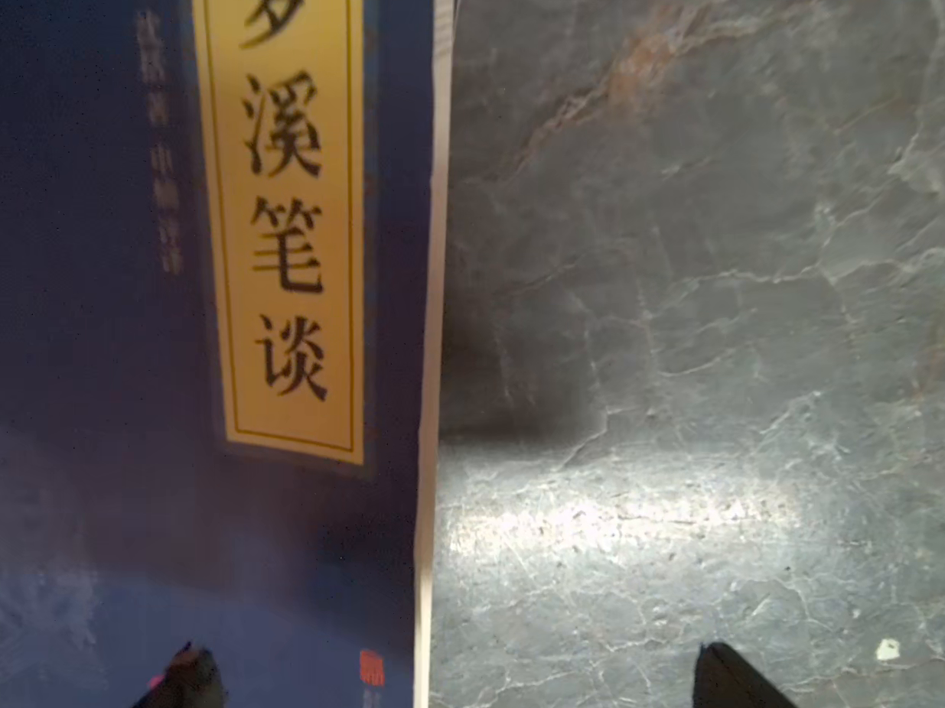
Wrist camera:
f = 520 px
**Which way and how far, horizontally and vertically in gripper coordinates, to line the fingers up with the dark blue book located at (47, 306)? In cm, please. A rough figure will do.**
The gripper should go 8 centimetres left and 5 centimetres up.

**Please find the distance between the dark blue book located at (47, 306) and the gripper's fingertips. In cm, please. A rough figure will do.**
It's 11 centimetres.

